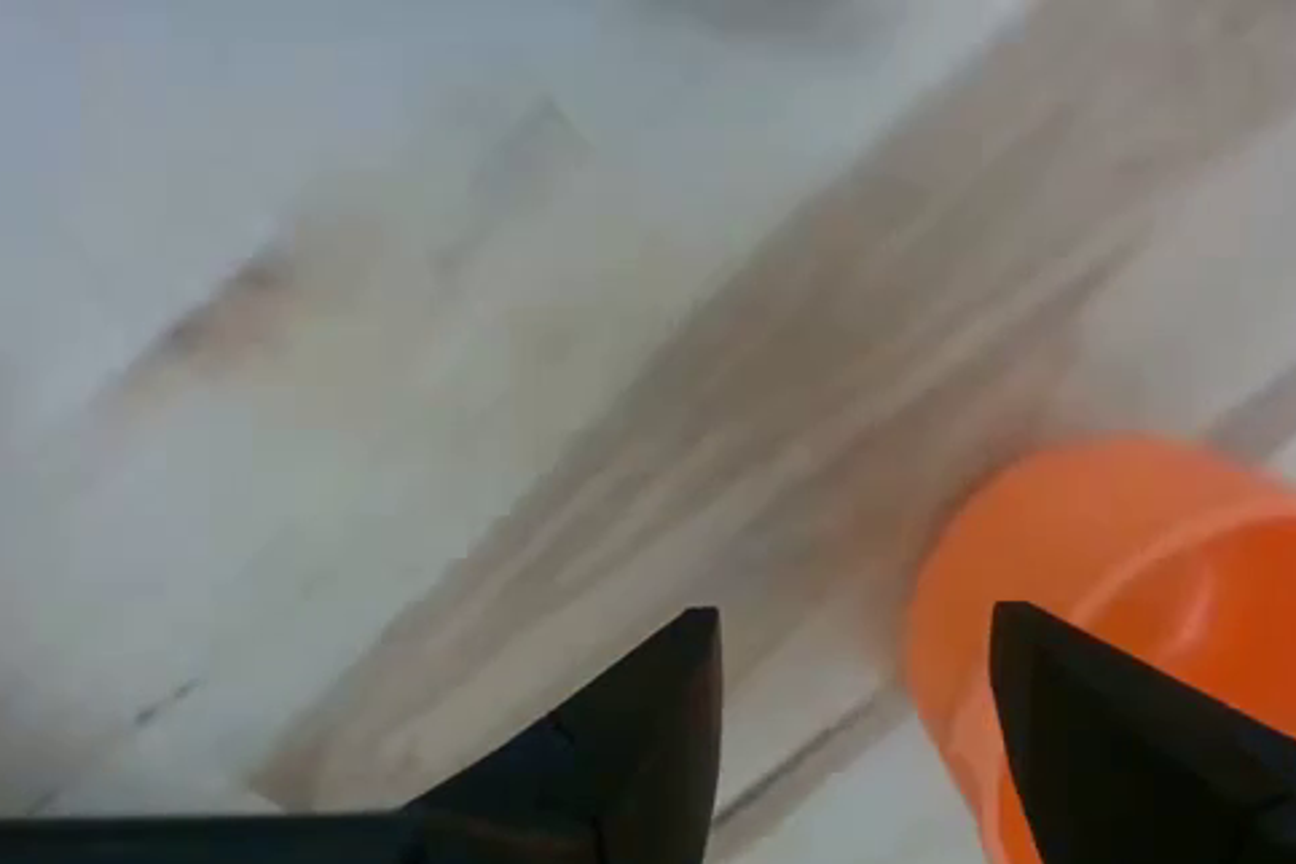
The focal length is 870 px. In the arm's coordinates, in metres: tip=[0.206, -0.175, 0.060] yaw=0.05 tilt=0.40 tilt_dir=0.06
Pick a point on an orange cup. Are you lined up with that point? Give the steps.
Orange cup: at (1235, 575)
Going straight down, the gripper lands at: (718, 508)
Gap right in the picture ≈ 0.103 m
Gap up in the picture ≈ -0.022 m
Picture right, in the arm's axes = (cos(yaw), sin(yaw)) = (cos(0.05), sin(0.05)) = (0.999, 0.050)
Picture up, in the arm's axes = (-sin(yaw), cos(yaw)) = (-0.050, 0.999)
Move = gap right × picture right + gap up × picture up = 0.103 × (0.999, 0.050) + (-0.022) × (-0.050, 0.999) = (0.104, -0.017) m
Target = tip + move = (0.206, -0.175) + (0.104, -0.017) = (0.310, -0.192) m
Distance to move = √(0.104² + (-0.017)²) = 0.105 m
Lined up (within 0.02 m)? 0.105 ≥ 0.02, so no
